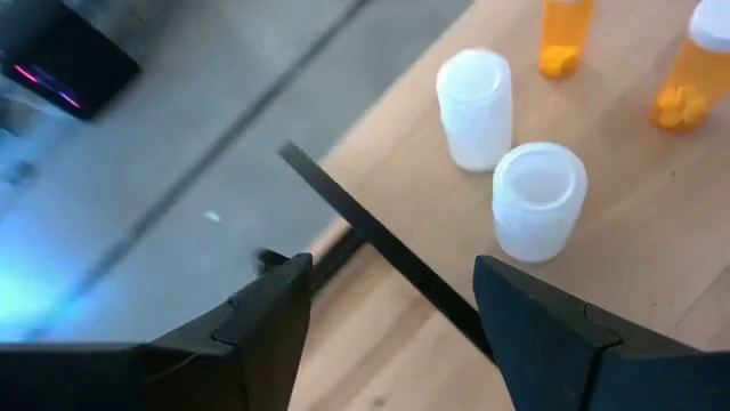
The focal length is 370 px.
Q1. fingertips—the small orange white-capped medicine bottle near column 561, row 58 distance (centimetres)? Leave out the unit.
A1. 16.4

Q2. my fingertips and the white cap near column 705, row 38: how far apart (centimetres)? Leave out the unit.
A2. 14.5

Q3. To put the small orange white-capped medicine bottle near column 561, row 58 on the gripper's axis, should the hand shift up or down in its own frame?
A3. up

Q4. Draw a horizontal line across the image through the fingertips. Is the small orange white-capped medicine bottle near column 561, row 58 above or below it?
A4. above

